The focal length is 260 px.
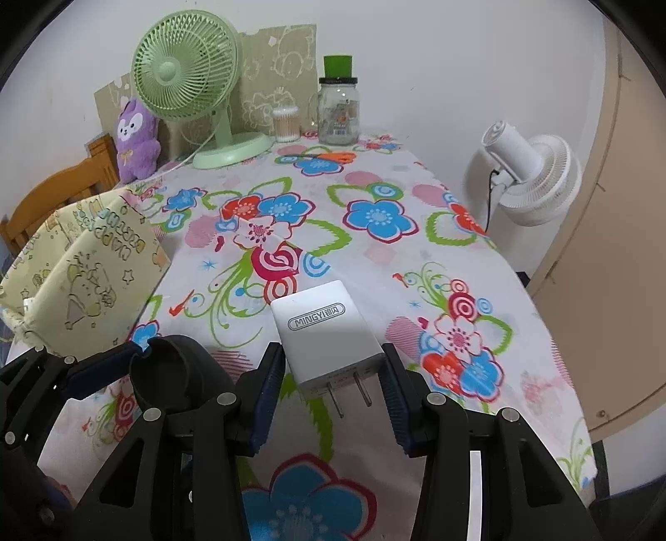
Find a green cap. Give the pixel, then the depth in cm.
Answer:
(338, 66), 33.2 cm

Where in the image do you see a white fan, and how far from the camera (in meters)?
(533,175), 0.439 meters

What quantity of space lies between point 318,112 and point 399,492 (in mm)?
545

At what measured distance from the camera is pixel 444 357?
0.528ft

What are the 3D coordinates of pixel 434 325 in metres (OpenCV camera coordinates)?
(0.077, 0.030, 0.179)

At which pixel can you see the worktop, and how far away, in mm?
(416,258), 228 mm

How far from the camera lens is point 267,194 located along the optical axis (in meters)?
0.316

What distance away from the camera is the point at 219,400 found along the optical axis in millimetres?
75

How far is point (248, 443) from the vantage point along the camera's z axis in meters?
0.064

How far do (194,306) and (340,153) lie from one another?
1.174ft

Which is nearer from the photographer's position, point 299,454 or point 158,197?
point 299,454

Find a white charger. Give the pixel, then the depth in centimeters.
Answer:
(328, 332), 10.9 centimeters

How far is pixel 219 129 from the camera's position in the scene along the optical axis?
1.331ft

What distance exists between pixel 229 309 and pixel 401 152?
41.6 centimetres

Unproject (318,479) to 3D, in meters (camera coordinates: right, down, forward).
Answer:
(-0.007, 0.108, 0.113)

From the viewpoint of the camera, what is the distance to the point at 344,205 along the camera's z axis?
0.288 meters

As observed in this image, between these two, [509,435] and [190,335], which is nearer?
[509,435]

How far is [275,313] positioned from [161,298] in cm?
15.9

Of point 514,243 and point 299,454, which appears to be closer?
point 299,454

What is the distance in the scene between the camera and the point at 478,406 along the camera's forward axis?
0.441ft

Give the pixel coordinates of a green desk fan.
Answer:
(187, 70)

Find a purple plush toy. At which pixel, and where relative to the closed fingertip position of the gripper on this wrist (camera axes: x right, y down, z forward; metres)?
(137, 142), offset (-0.433, -0.355, 0.254)

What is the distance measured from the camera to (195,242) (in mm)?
254
